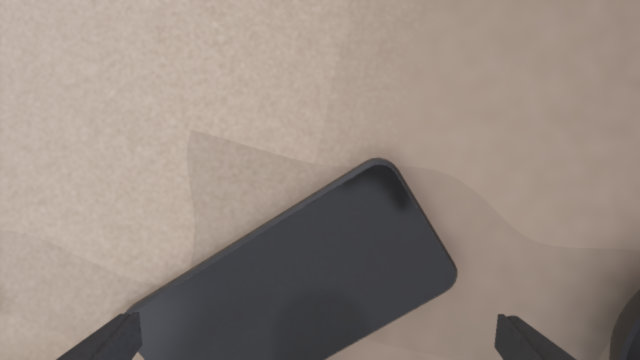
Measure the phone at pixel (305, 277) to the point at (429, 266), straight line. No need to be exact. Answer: ~0.06 m.
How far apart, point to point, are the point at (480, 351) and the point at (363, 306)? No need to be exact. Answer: ~0.07 m.
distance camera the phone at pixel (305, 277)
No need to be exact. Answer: ~0.18 m.
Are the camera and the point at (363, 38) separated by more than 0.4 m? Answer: No.
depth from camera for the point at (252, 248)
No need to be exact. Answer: ~0.17 m.
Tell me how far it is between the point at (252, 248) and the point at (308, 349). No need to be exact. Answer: ~0.06 m.
